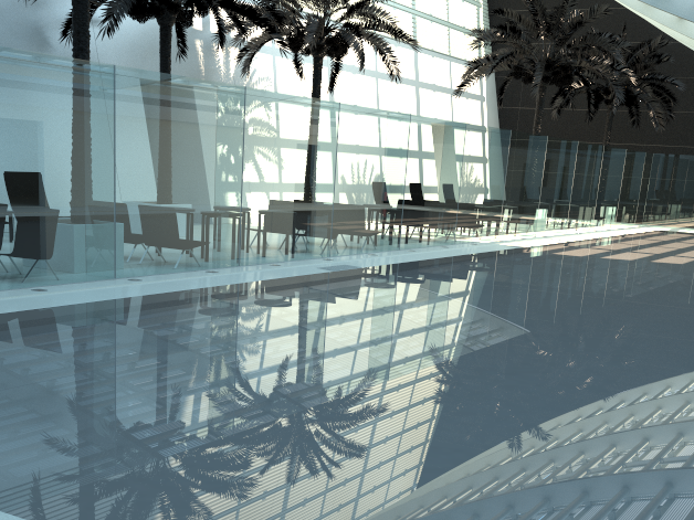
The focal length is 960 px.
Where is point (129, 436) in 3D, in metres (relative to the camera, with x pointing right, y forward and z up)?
(-1.34, 5.82, -1.07)

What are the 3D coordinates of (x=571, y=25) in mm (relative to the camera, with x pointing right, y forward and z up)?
(6275, 29338, 6377)

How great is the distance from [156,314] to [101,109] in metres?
3.23

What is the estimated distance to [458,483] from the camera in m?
5.35

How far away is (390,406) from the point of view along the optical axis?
277 inches

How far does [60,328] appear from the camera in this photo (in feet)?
30.6

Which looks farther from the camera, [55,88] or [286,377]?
[55,88]

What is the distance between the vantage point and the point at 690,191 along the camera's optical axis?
124ft

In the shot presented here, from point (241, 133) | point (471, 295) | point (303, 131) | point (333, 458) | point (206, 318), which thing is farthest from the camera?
point (303, 131)

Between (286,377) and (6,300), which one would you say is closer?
(286,377)

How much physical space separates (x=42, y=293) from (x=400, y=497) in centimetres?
737

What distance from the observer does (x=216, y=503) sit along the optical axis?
473 cm

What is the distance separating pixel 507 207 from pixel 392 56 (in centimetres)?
475

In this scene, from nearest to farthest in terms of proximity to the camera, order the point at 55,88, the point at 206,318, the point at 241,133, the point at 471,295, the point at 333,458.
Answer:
the point at 333,458
the point at 206,318
the point at 55,88
the point at 471,295
the point at 241,133

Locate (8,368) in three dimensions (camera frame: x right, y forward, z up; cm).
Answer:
(-266, 747, -83)

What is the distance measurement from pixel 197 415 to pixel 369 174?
12754mm

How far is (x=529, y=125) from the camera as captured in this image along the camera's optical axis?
42129mm

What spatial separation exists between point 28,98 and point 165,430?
21.7ft

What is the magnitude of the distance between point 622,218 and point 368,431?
3125cm

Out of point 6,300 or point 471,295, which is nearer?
point 6,300

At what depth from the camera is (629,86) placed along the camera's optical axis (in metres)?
35.6

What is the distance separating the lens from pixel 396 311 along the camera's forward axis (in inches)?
468

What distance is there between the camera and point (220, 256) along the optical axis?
588 inches
